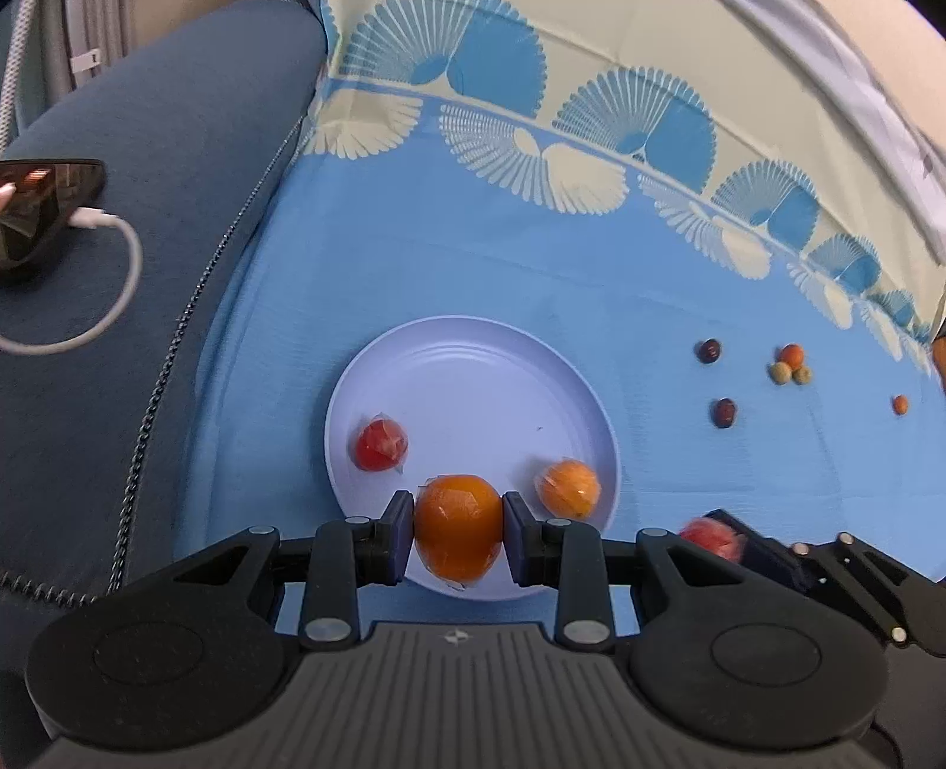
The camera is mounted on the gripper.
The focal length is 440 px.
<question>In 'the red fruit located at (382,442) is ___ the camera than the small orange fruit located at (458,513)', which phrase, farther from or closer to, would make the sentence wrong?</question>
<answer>closer to</answer>
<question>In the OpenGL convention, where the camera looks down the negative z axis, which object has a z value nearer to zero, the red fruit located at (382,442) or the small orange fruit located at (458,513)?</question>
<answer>the small orange fruit</answer>
